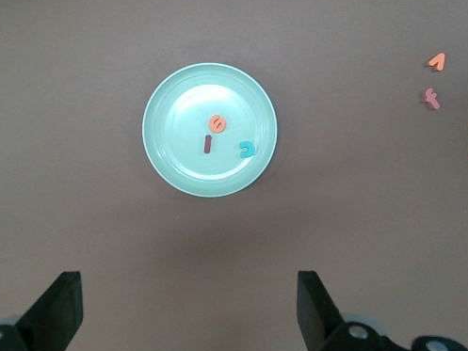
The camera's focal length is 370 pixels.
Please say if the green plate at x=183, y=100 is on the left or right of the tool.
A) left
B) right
A) left
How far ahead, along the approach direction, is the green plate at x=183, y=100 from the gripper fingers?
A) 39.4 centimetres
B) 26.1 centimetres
A) 39.4 centimetres
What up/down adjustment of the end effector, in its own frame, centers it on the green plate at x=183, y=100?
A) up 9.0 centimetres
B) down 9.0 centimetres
A) up 9.0 centimetres
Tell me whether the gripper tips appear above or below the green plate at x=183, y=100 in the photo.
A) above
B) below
B) below
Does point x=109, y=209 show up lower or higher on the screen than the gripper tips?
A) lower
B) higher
B) higher
